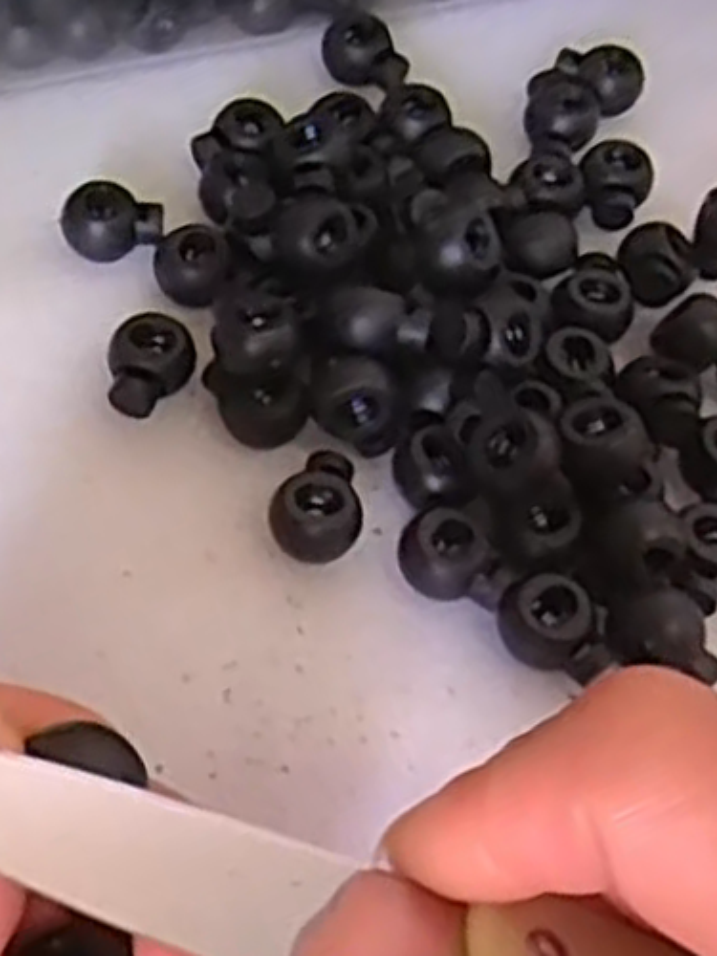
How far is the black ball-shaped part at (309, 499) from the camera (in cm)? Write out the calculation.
Endpoints: (317, 450), (316, 564)
Real span ≈ 2.4 cm
Span in pixels = √((317 − 316)² + (564 − 450)²) = 114 px
Focal length ≈ 1300 px
Depth = focal length × real span / span in pixels = 1300 × 2.4 / 114 = 27.4 cm
